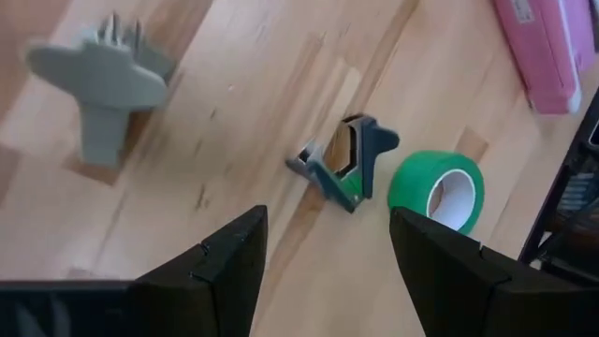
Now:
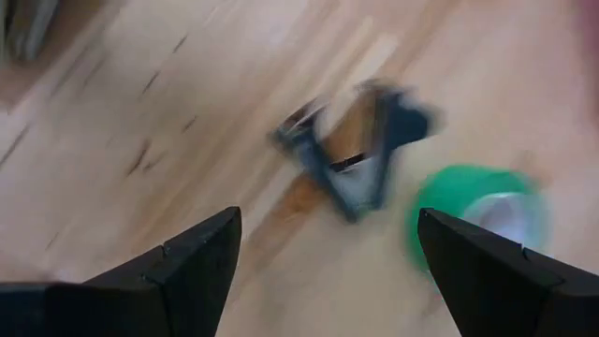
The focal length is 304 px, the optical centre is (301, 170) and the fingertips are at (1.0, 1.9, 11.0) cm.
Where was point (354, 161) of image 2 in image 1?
[347, 170]
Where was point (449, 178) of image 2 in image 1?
[413, 164]
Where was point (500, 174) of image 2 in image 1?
[446, 158]
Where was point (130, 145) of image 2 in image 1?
[192, 190]
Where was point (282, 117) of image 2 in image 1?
[291, 147]
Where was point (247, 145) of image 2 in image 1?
[270, 173]
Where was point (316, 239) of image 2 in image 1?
[327, 227]
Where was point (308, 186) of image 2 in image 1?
[316, 192]
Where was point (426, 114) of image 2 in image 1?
[392, 132]
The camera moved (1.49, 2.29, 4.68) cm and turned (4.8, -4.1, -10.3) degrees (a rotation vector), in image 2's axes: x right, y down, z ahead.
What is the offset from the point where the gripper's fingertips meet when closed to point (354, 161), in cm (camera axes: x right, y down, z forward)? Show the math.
Match in image 1: (347, 170)
Lens distortion: small
Without the rotation = (347, 170) rotated by (-4.8, 4.1, 10.3) degrees = (367, 206)
Shift in y = 206 - 161 = 45 px
Pixels from centre = 206 - 170 = 36 px
Depth = (focal length · move down - pixels from centre · move ahead) / shift = (304 · 2.29 - 36 · 4.68) / 45 = (696.16 - 168.48) / 45 = 527.68 / 45 = 11.7 cm
Right of the camera = (x - centre x) · depth / focal length = (354 - 301) · 11.7 / 304 = 2.0 cm
Down from the camera = (y - centre y) · depth / focal length = (161 - 170) · 11.7 / 304 = -0.3 cm
From the fingertips = (right, down, depth) - fingertips = (2.0, -0.3, 11.7) - (1.0, 1.9, 11.0) = (1.0, -2.2, 0.7) cm
Is that point where the fingertips would close? no
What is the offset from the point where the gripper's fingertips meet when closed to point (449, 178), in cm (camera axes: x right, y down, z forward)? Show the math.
Match in image 1: (413, 164)
Lens distortion: small
Without the rotation = (413, 164) rotated by (-4.8, 4.1, 10.3) degrees = (436, 212)
Shift in y = 212 - 178 = 34 px
Pixels from centre = 212 - 170 = 42 px
Depth = (focal length · move down - pixels from centre · move ahead) / shift = (304 · 2.29 - 42 · 4.68) / 34 = (696.16 - 196.56) / 34 = 499.6 / 34 = 14.7 cm
Right of the camera = (x - centre x) · depth / focal length = (449 - 301) · 14.7 / 304 = 7.2 cm
Down from the camera = (y - centre y) · depth / focal length = (178 - 170) · 14.7 / 304 = 0.4 cm
From the fingertips = (right, down, depth) - fingertips = (7.2, 0.4, 14.7) - (1.0, 1.9, 11.0) = (6.2, -1.5, 3.7) cm
Is that point where the fingertips would close? no
